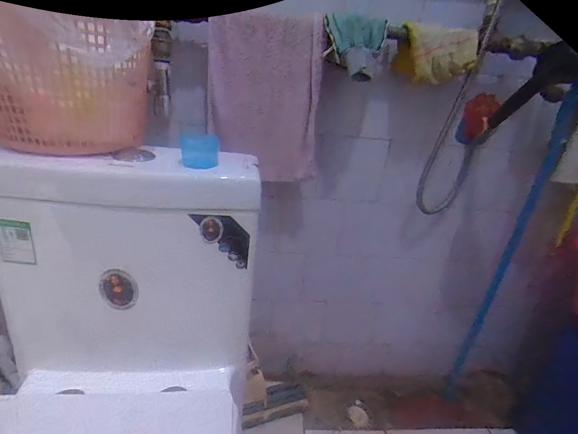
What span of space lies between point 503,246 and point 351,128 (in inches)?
18.69

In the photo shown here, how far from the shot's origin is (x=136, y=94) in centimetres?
48.5

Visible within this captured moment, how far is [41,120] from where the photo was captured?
1.400 ft

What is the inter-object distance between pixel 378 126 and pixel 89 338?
695 mm

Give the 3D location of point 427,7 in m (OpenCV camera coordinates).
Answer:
(0.259, -0.391, 0.626)

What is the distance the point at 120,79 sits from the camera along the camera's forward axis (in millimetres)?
444

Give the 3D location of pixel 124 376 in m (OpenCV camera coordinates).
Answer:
(-0.268, 0.260, 0.547)

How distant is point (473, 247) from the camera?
2.893 ft

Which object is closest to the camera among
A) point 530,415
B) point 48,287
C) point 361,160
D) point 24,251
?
point 24,251

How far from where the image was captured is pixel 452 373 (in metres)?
1.061

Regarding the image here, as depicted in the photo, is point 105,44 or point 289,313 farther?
point 289,313

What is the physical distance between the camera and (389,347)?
1.041 metres

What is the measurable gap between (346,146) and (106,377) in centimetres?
63.5

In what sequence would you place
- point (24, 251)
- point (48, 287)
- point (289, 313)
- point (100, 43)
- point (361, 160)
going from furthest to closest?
1. point (289, 313)
2. point (361, 160)
3. point (48, 287)
4. point (24, 251)
5. point (100, 43)

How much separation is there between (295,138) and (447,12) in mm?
355

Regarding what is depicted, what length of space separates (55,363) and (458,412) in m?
1.132

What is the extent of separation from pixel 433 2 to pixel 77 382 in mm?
890

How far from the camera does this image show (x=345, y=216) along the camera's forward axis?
2.788 ft

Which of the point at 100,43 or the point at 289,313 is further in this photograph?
the point at 289,313

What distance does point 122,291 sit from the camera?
0.495 metres

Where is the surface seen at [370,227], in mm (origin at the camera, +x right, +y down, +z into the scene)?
(210, 27, 866)

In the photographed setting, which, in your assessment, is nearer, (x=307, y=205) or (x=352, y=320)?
(x=307, y=205)

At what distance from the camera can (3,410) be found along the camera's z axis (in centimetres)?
44.4
